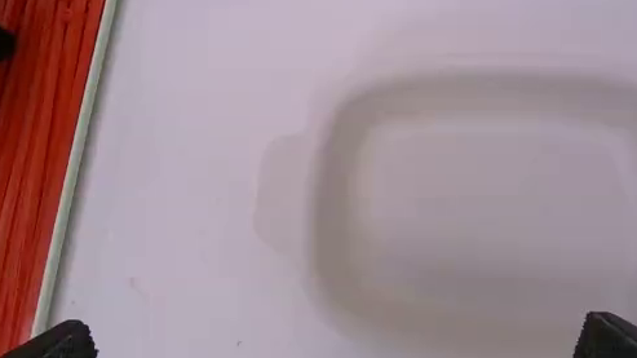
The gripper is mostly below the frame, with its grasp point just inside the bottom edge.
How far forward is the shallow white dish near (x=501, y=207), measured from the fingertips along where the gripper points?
around 16.5 centimeters
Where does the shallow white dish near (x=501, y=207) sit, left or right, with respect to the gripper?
right
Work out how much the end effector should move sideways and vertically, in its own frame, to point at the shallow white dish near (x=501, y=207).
right 8.9 centimeters, then down 7.0 centimeters
